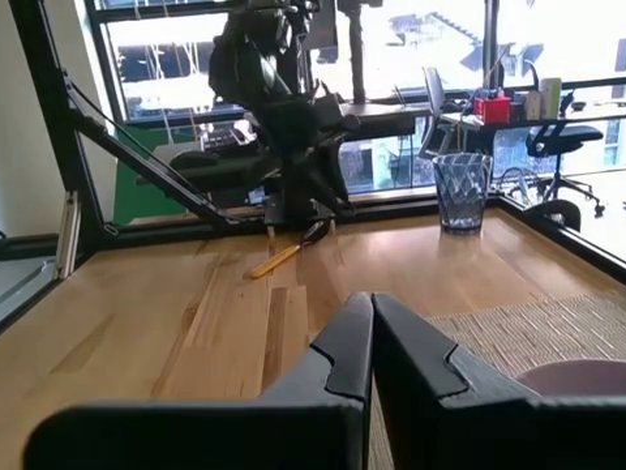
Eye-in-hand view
Seen from the camera, the spot at pixel (206, 320) lies at a depth of 49.1 cm.
The Euclidean distance from the spot at pixel (621, 229) to the spot at pixel (567, 229) measures 281.6 cm.
In this image, the depth of the spot at pixel (575, 162) is roughly 342.4 cm.
In camera coordinates, the spot at pixel (172, 298) has a depth of 55.1 cm.
Along the camera's viewing axis, the spot at pixel (67, 312) is 54.4 cm out.
In camera coordinates, the spot at pixel (95, 18) has a depth of 318.7 cm.
Measured point to point, the spot at pixel (575, 162) and the spot at pixel (172, 298) are 380.6 cm apart.
